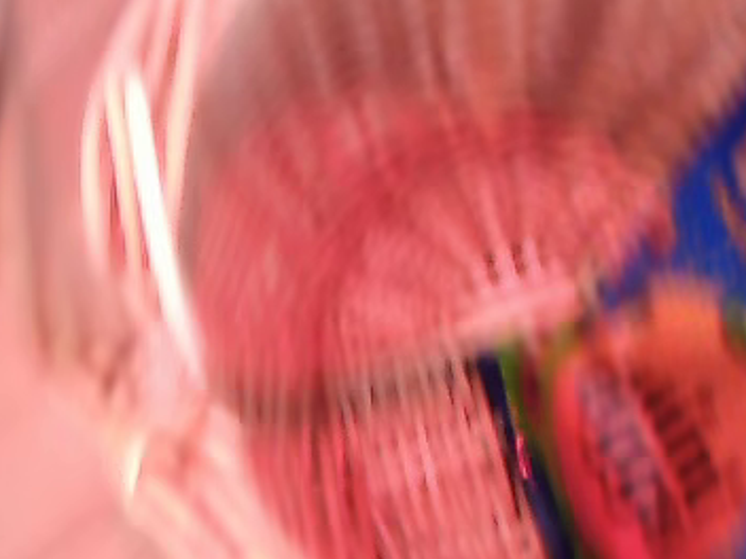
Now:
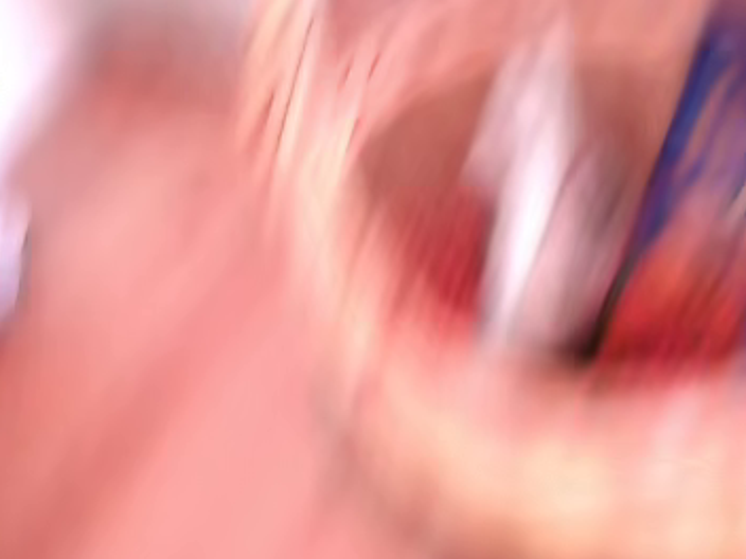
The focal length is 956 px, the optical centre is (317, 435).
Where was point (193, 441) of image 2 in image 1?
[28, 294]
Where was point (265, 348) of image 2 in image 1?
hidden
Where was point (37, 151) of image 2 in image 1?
out of view
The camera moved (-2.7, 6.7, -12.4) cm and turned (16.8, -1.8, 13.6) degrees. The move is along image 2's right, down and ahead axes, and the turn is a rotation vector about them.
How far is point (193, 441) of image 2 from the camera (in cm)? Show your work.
Same point in image 1: (28, 294)
Lens distortion: small
Without the rotation = (28, 294) rotated by (-16.8, 1.8, -13.6) degrees = (66, 643)
Shift in y = 643 - 441 = 202 px
Pixels from centre = 643 - 435 = 208 px
Depth = (focal length × move down - pixels from centre × move ahead) / shift = (956 × 6.7 - 208 × (-12.4)) / 202 = (6405.2 - (-2579.2)) / 202 = 8984.4 / 202 = 44.5 cm
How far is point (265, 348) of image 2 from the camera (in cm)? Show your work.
Same point in image 1: hidden, so can't triangulate
Estimated depth ≈ 46.0 cm
